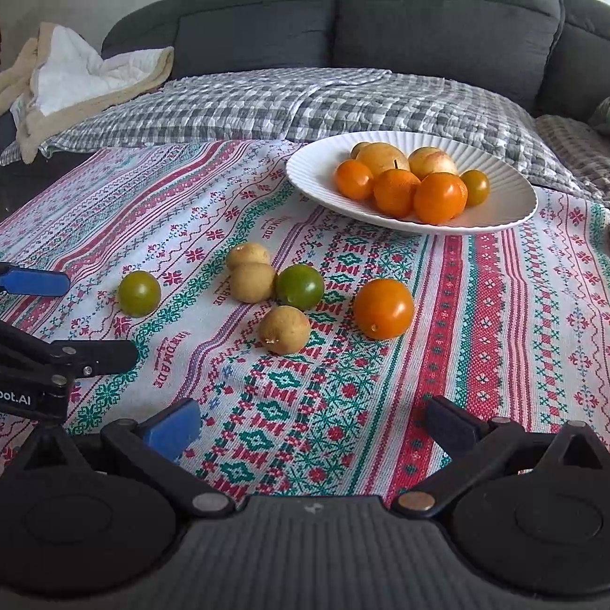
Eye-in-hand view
is the orange tomato seen at 384,306 more than 20mm across Answer: yes
To put the orange tomato seen at 384,306 where the tan round fruit seen at 285,327 is, should it go right or left in the photo? Answer: left
In the wrist camera image, does the tan round fruit seen at 285,327 need to be moved right or left to be at the patterned cloth seen at 525,329? Answer: right
Looking at the gripper camera image, is the tan round fruit seen at 285,327 narrower than 40mm? Answer: yes
To get the patterned cloth seen at 525,329 onto the white ribbed plate seen at 509,206, is the required image direction down or up? Answer: up
Which direction in the image, down or up, should the white ribbed plate seen at 509,206 be moved toward the tan round fruit seen at 285,327? Answer: down
In the picture, would the tan round fruit seen at 285,327 be moved right or left to get to the white ribbed plate seen at 509,206? Answer: right
The orange tomato seen at 384,306 stays where it is. Does the white ribbed plate seen at 509,206 need to move up or down in the image to get there? Answer: down
